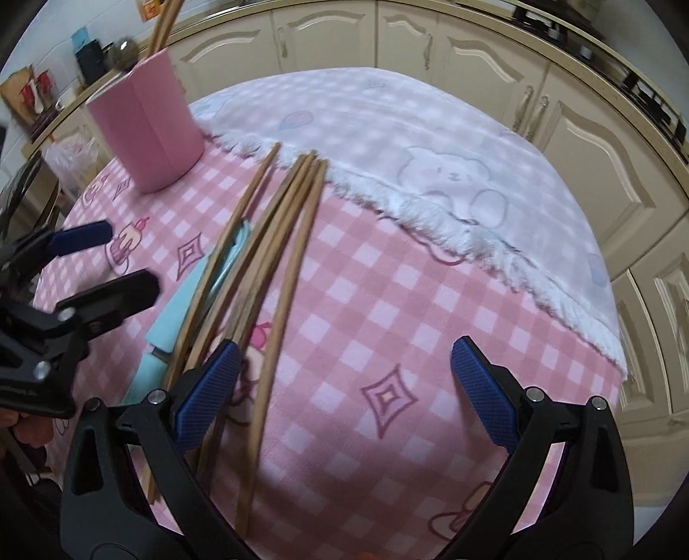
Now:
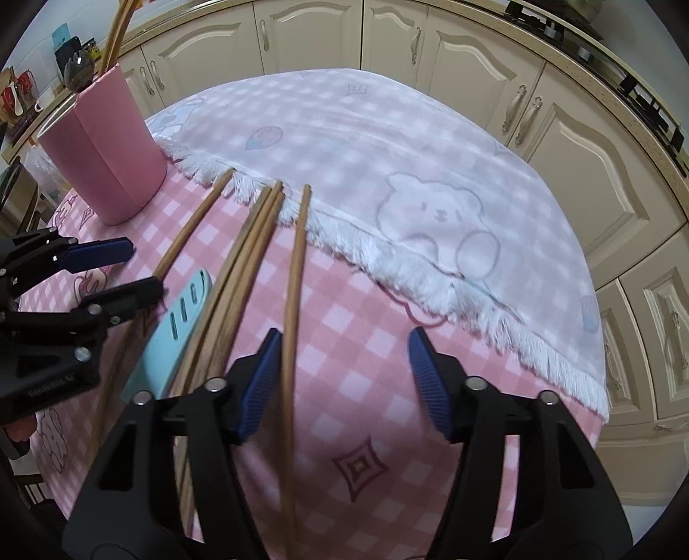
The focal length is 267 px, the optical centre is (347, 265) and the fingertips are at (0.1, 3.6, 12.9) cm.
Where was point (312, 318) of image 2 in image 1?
[344, 255]
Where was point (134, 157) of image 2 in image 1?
[178, 129]
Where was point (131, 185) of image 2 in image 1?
[173, 154]
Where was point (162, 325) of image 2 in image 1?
[200, 266]
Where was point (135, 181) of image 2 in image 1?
[177, 152]
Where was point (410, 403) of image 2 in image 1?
[436, 331]
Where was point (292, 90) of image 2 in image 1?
[318, 84]
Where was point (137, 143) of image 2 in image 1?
[181, 119]
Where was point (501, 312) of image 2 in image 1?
[512, 256]
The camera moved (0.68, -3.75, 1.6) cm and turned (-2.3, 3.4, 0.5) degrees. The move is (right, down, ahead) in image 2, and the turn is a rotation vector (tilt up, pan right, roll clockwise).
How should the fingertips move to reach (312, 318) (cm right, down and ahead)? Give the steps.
Match in image 1: (344, 255)
Lens distortion: small
Without the rotation = (344, 255) rotated by (2.3, -3.4, -0.5) degrees = (328, 244)
Parallax in y = 244 − 318 = -74 px
Pixels from centre = 244 − 265 = -21 px
Depth = (focal length × move down − pixels from centre × move ahead) / parallax = (267 × (-3.75) − (-21) × 1.6) / (-74) = (-1001.25 − (-33.6)) / (-74) = -967.65 / (-74) = 13.1 cm
Right of the camera = (x − centre x) × depth / focal length = (312 − 347) × 13.1 / 267 = -1.7 cm
Down from the camera = (y − centre y) × depth / focal length = (318 − 265) × 13.1 / 267 = 2.6 cm
From the fingertips = (right, down, depth) − fingertips = (-1.7, 2.6, 13.1) − (0.1, 3.6, 12.9) = (-1.8, -1.0, 0.2) cm
Would closing now pinch that exact spot? yes
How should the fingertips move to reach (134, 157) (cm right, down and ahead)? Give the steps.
Match in image 1: (178, 129)
Lens distortion: too large to triangulate
Depth ≈ 13.5 cm
Right of the camera ≈ -15.5 cm
Down from the camera ≈ -7.8 cm
From the fingertips = (right, down, depth) − fingertips = (-15.5, -7.8, 13.5) − (0.1, 3.6, 12.9) = (-15.6, -11.4, 0.6) cm
Would closing now pinch that exact spot? no
